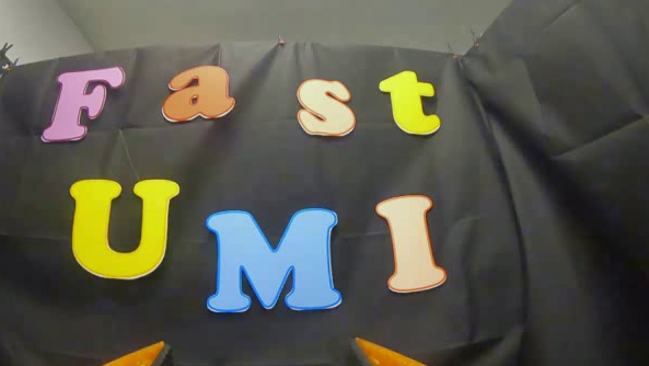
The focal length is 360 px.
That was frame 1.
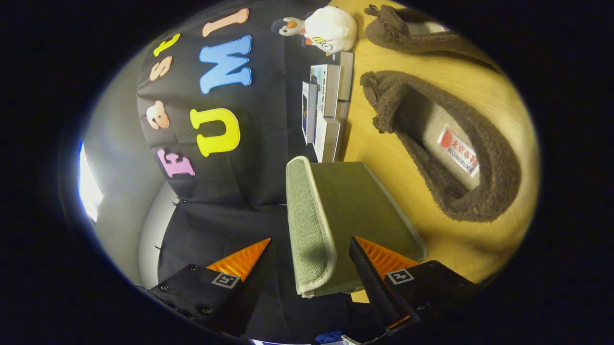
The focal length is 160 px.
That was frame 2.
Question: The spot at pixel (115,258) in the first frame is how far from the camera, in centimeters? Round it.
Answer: 83 centimeters.

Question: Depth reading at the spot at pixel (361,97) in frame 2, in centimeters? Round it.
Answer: 30 centimeters.

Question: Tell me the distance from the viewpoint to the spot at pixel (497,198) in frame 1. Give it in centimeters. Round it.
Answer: 97 centimeters.

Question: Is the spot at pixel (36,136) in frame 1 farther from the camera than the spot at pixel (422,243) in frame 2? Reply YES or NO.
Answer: YES.

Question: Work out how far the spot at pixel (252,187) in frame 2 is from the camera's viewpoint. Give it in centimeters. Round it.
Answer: 106 centimeters.

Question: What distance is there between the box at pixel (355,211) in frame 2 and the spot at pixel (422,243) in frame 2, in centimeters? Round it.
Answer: 12 centimeters.

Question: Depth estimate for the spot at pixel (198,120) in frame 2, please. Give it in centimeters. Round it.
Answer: 67 centimeters.

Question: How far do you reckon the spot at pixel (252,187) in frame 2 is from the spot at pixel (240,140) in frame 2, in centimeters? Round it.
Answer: 41 centimeters.

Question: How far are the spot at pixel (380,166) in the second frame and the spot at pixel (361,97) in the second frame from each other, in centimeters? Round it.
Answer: 19 centimeters.

